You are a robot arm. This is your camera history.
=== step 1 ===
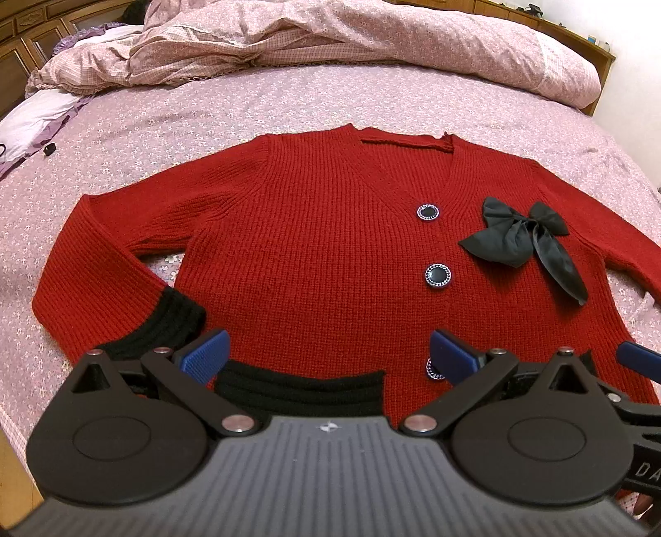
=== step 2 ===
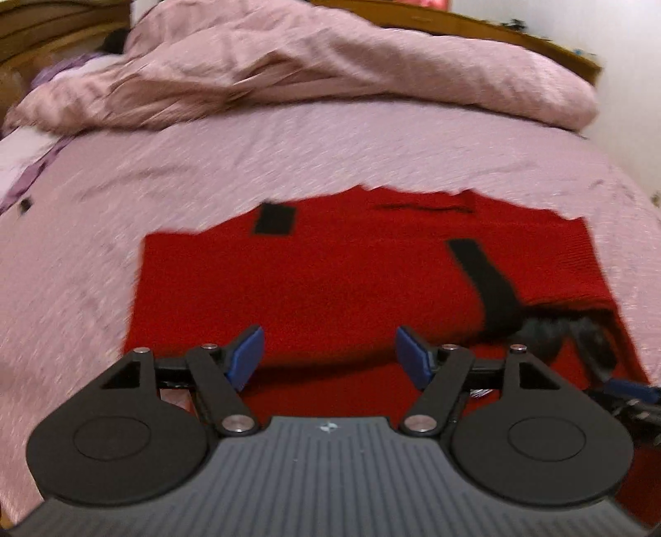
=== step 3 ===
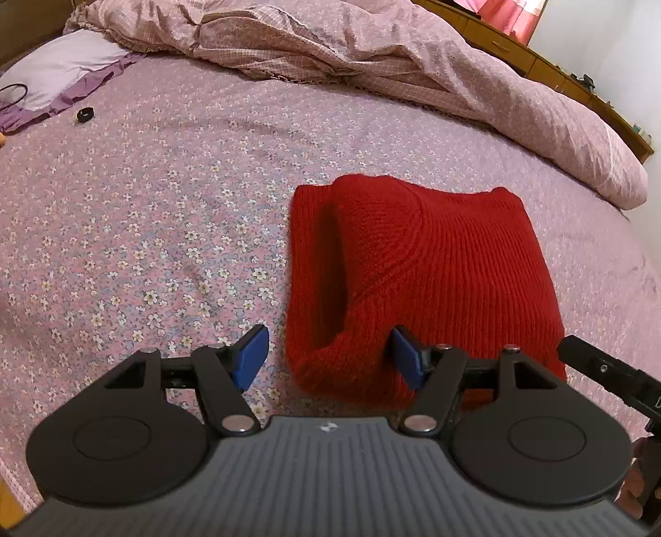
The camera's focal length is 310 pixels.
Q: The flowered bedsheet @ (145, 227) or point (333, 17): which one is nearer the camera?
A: The flowered bedsheet @ (145, 227)
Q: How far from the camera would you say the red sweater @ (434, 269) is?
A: 17.8 cm
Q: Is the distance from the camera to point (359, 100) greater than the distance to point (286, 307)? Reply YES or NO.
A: YES
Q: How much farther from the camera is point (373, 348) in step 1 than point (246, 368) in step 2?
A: 10.6 cm
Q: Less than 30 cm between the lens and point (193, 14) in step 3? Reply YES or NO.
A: NO
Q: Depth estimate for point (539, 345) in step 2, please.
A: 21.3 cm
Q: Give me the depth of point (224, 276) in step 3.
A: 23.6 cm
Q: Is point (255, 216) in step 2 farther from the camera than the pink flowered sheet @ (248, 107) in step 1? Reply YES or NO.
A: NO
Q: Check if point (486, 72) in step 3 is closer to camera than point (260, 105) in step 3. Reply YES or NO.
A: NO
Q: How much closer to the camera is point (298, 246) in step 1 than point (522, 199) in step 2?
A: 12.6 cm
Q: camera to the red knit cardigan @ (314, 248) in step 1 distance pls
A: 25.4 cm
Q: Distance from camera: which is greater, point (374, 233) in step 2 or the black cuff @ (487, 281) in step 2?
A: Point (374, 233) in step 2
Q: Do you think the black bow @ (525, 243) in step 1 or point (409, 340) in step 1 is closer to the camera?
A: Point (409, 340) in step 1
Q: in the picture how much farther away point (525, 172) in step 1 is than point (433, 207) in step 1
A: 5.9 cm
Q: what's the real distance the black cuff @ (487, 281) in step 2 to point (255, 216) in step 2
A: 22.9 cm
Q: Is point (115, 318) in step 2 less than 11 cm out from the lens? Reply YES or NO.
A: NO
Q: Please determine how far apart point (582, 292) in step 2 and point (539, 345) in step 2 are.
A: 8.3 cm
